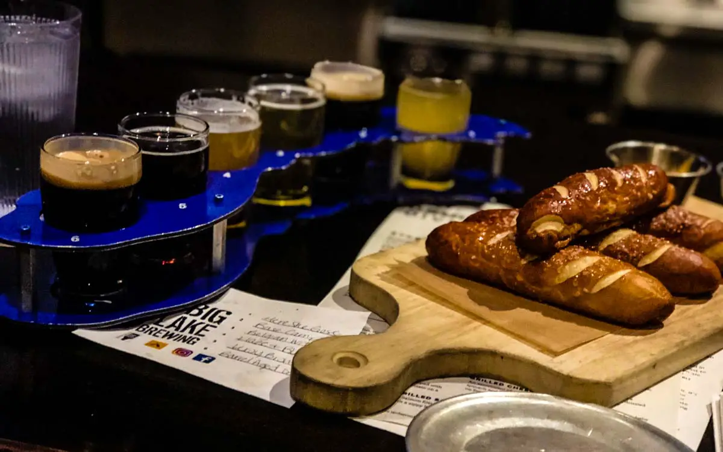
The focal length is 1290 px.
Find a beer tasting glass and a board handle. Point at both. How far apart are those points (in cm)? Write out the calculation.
Beer tasting glass: at (90, 207), depth ≈ 70.1 cm
Board handle: at (355, 372), depth ≈ 66.7 cm
Difference across the image ≈ 16.7 cm
Depth difference = 70.1 - 66.7 = 3.4 cm
Straight-line distance = √(difference across the image² + depth difference²) = √(16.7² + 3.4²) = 17.0 cm
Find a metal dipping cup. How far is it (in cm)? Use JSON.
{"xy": [666, 160], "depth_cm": 96.7}
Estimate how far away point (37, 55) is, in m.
0.766
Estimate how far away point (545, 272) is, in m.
0.756
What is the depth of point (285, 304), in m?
0.768
